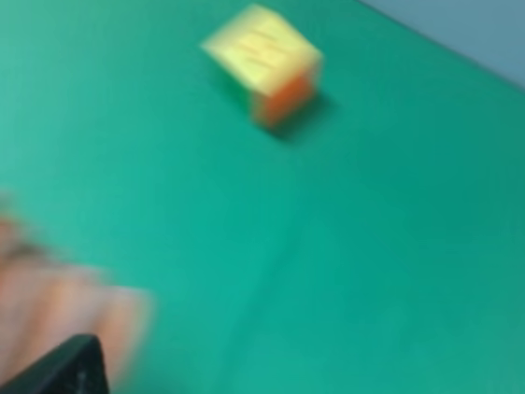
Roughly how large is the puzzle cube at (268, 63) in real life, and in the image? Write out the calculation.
Physical size ≈ 10.2 cm
Edges: (234, 19), (301, 105)
Apparent size = √((301 - 234)² + (105 - 19)²) = 109 px
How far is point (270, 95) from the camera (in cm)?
44.3
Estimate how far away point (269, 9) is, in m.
0.521
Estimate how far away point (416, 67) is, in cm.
51.4
